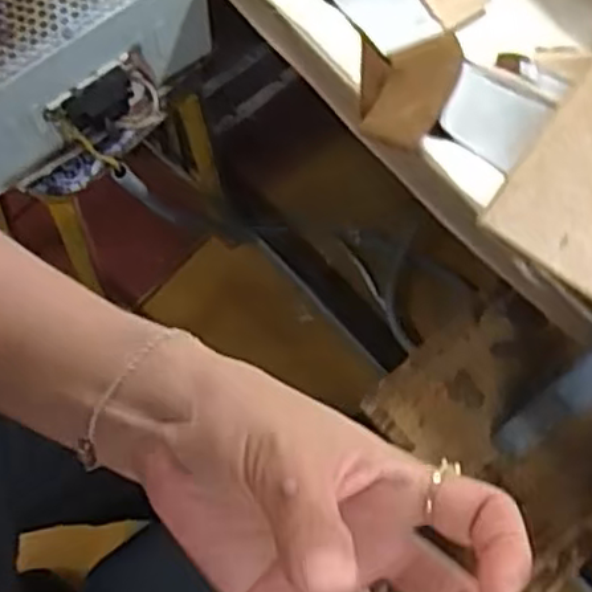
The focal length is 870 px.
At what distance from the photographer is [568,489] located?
0.908 meters

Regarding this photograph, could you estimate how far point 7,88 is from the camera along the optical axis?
783 mm

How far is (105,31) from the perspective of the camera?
2.652ft

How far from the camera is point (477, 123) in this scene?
78.1 cm

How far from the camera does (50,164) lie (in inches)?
35.91

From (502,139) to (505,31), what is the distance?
12.4 cm

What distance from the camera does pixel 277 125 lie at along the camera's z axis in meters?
1.488

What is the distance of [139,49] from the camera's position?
2.859 ft

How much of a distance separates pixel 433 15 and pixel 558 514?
0.512m

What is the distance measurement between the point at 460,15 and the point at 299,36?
0.154 meters

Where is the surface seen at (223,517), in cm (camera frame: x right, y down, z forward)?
(-2.5, 7.5, 29.7)

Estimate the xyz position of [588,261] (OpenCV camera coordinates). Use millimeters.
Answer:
(228, -27, 683)

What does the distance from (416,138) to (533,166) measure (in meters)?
0.108

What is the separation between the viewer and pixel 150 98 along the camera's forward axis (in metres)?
0.876

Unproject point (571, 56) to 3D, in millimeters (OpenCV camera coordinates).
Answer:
(251, -219, 793)

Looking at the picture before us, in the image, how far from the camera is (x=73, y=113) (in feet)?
2.771

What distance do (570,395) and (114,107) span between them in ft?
1.655

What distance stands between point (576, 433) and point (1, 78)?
0.673 meters
